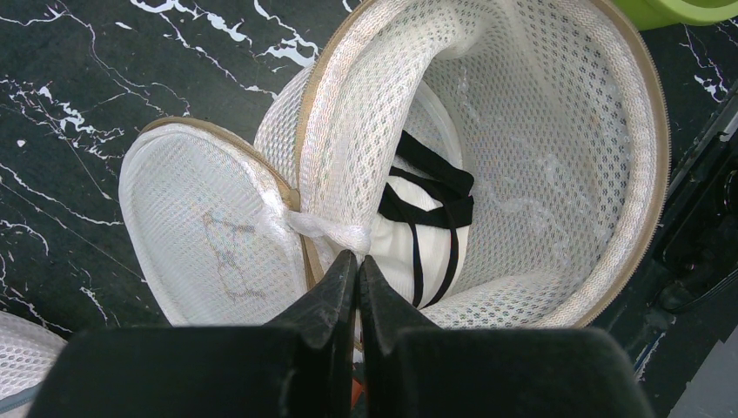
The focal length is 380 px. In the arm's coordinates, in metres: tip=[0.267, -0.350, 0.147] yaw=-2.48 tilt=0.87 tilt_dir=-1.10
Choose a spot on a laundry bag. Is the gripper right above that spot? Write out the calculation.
Laundry bag: pixel (457, 156)
Spot straight below the gripper: (324, 233)
Error right in the image ≈ 0.091 m
Error up in the image ≈ 0.055 m
Image right, in the arm's axes = (cos(yaw), sin(yaw)) = (cos(-2.48), sin(-2.48)) = (-0.789, -0.614)
Image up, in the arm's axes = (-sin(yaw), cos(yaw)) = (0.614, -0.789)
Move = error right · image right + error up · image up = 0.091 · (-0.789, -0.614) + 0.055 · (0.614, -0.789) = (-0.038, -0.099) m
Target = tip + move = (0.267, -0.350) + (-0.038, -0.099) = (0.229, -0.449) m
Length of the move = √((-0.038)² + (-0.099)²) = 0.106 m
Lined up (within 0.02 m)? 0.106 ≥ 0.02, so no
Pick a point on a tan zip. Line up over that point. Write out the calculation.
Tan zip: pixel (644, 61)
Spot straight below the gripper: (324, 233)
Error right in the image ≈ 0.114 m
Error up in the image ≈ 0.078 m
Image right, in the arm's axes = (cos(yaw), sin(yaw)) = (cos(-2.48), sin(-2.48)) = (-0.789, -0.614)
Image up, in the arm's axes = (-sin(yaw), cos(yaw)) = (0.614, -0.789)
Move = error right · image right + error up · image up = 0.114 · (-0.789, -0.614) + 0.078 · (0.614, -0.789) = (-0.042, -0.132) m
Target = tip + move = (0.267, -0.350) + (-0.042, -0.132) = (0.225, -0.482) m
Length of the move = √((-0.042)² + (-0.132)²) = 0.139 m
Already lined up (within 0.02 m)? 0.139 ≥ 0.02, so no
